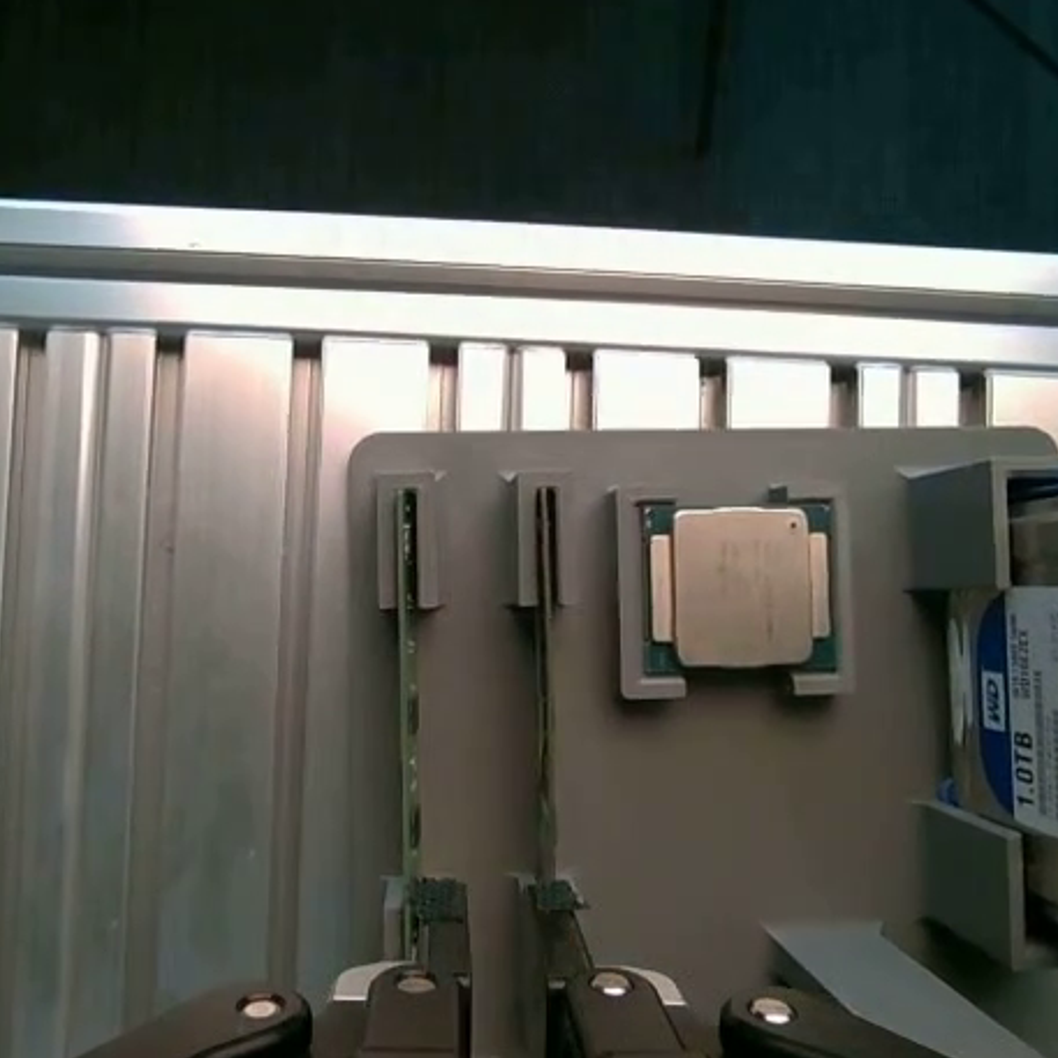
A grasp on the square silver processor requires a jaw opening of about 0.038 metres.
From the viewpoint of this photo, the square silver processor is 0.245 metres away.
